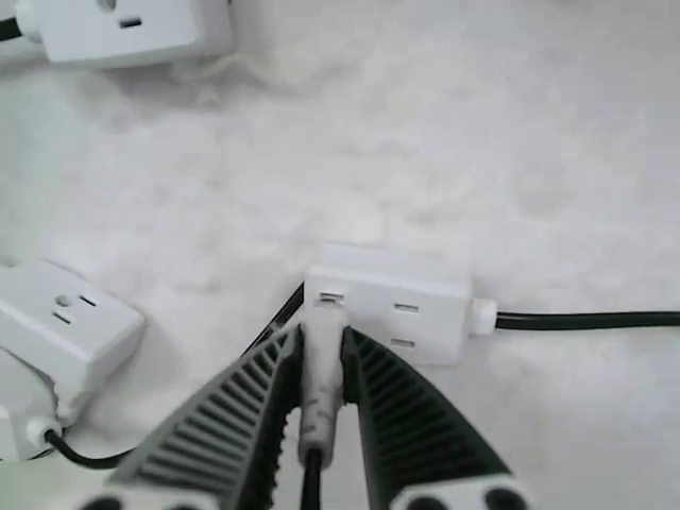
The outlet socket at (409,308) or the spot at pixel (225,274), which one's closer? The outlet socket at (409,308)
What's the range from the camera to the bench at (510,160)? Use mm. 137 millimeters
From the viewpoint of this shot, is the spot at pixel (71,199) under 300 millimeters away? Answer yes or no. Yes
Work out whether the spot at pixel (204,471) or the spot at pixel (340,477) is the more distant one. The spot at pixel (340,477)
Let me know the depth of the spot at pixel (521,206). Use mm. 142 millimeters
